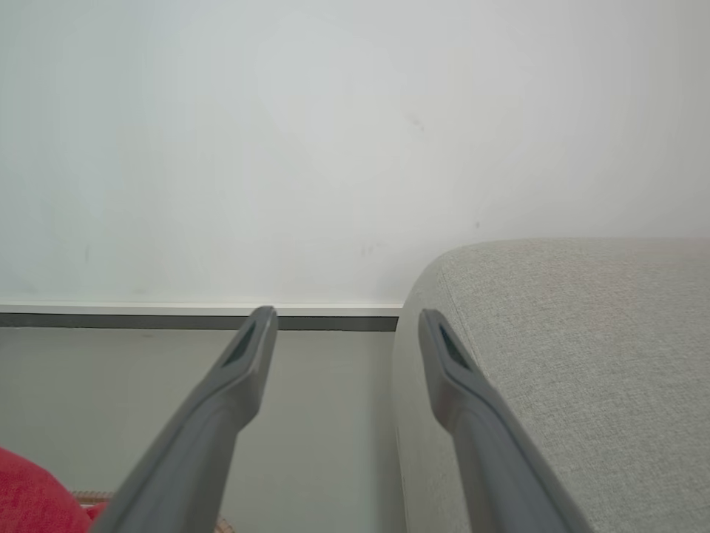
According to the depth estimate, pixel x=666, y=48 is 53 centimeters from the camera.
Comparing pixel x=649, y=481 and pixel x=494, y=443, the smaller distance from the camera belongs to pixel x=494, y=443.
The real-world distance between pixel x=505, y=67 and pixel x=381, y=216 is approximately 29 centimeters.
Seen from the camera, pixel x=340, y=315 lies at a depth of 77 centimeters.
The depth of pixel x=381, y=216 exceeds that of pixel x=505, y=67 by 12 centimeters.
